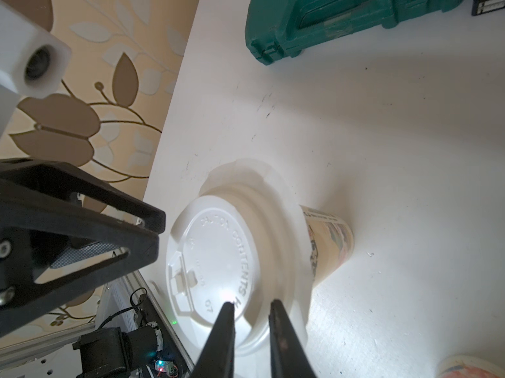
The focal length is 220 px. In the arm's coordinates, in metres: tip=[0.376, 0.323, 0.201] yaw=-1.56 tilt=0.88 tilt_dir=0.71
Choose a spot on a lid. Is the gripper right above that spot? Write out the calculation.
Lid: pixel (217, 255)
Going straight down, the gripper lands at: (257, 310)
Error right in the image ≈ -0.024 m
Error up in the image ≈ 0.021 m
Image right, in the arm's axes = (cos(yaw), sin(yaw)) = (cos(-1.56), sin(-1.56)) = (0.011, -1.000)
Image up, in the arm's axes = (-sin(yaw), cos(yaw)) = (1.000, 0.011)
Move = error right × image right + error up × image up = -0.024 × (0.011, -1.000) + 0.021 × (1.000, 0.011) = (0.021, 0.024) m
Target = tip + move = (0.376, 0.323) + (0.021, 0.024) = (0.397, 0.347) m
Length of the move = √(0.021² + 0.024²) = 0.032 m
Lined up (within 0.02 m)? 0.032 ≥ 0.02, so no
